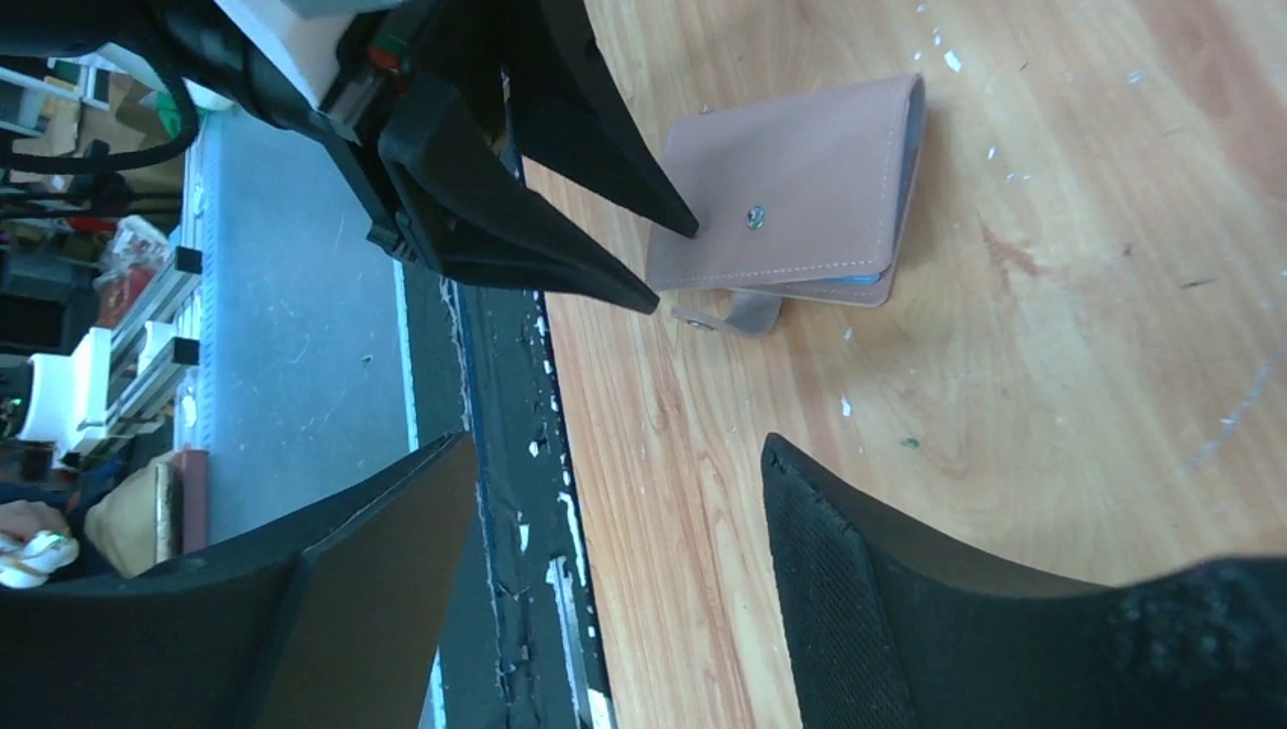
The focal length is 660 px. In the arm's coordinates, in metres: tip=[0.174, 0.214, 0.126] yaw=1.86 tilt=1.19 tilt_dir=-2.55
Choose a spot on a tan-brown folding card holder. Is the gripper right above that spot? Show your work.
Tan-brown folding card holder: at (788, 167)
Spot straight below the gripper: (811, 469)
Offset right in the picture ~ 0.010 m, after correcting for the viewing angle (in raw pixels, the point is left of the landing spot)
Offset up in the picture ~ 0.104 m
Picture right, in the arm's axes = (cos(yaw), sin(yaw)) = (cos(1.86), sin(1.86)) = (-0.285, 0.958)
Picture up, in the arm's axes = (-sin(yaw), cos(yaw)) = (-0.958, -0.285)
Move = offset right * picture right + offset up * picture up = 0.010 * (-0.285, 0.958) + 0.104 * (-0.958, -0.285) = (-0.102, -0.020) m
New position = tip + move = (0.174, 0.214) + (-0.102, -0.020) = (0.072, 0.194) m
Distance to move = sqrt((-0.102)**2 + (-0.020)**2) = 0.104 m
Lined up (within 0.02 m)? 0.104 >= 0.02, so no
